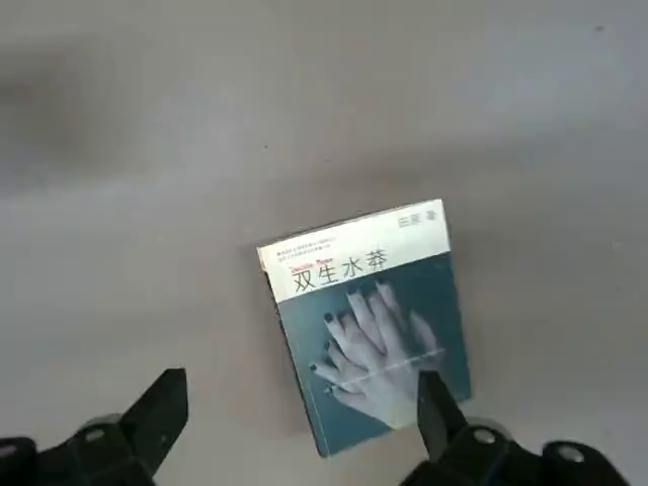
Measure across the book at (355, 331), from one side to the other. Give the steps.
Actual span ≈ 16.2 cm
Opposite edges: (289, 352), (457, 301)
Span in the image = √((457 - 289)² + (352 - 301)²) = 176 px
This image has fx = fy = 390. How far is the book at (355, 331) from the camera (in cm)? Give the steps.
Depth = focal length · actual span / span in the image = 390 · 16.2 / 176 = 35.9 cm
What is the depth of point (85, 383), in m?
0.392
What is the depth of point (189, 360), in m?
0.389
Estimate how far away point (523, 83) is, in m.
0.334
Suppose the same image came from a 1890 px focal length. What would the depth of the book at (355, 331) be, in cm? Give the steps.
Depth = focal length · actual span / span in the image = 1890 · 16.2 / 176 = 174.0 cm
